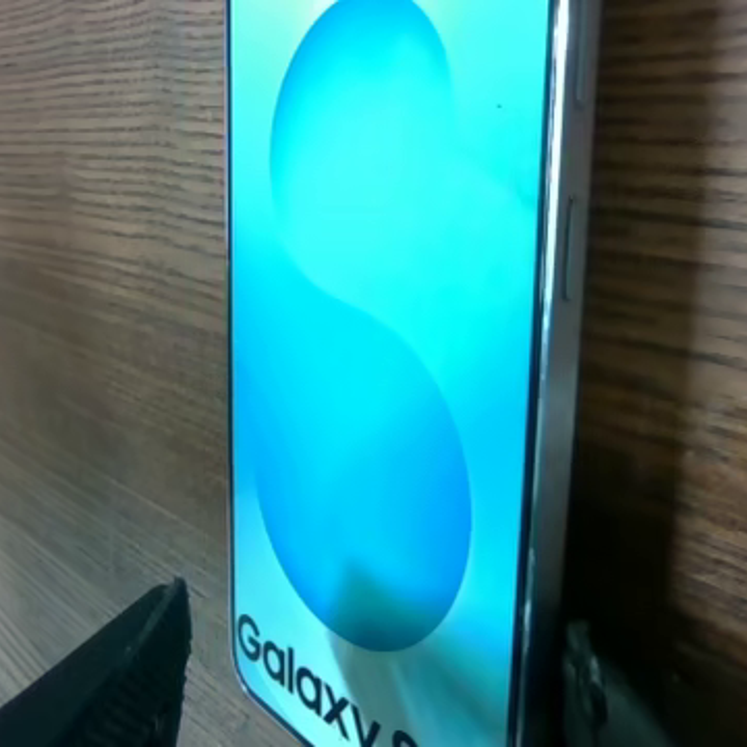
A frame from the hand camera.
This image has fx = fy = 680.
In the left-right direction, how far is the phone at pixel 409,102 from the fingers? right 0.2 inches
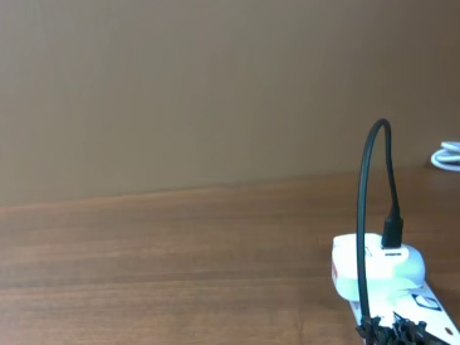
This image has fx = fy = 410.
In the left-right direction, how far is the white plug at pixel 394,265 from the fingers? right 6.4 inches
